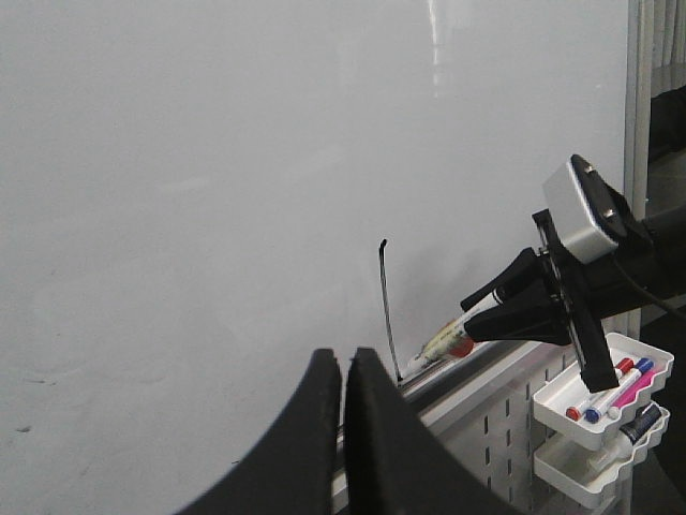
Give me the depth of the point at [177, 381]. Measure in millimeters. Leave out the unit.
335
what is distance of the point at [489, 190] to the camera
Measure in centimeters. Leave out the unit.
50.8
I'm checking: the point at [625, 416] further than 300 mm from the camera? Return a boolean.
True
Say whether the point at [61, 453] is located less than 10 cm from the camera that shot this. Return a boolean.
False
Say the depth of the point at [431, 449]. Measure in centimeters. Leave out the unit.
7.6
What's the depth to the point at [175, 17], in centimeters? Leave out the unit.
29.4
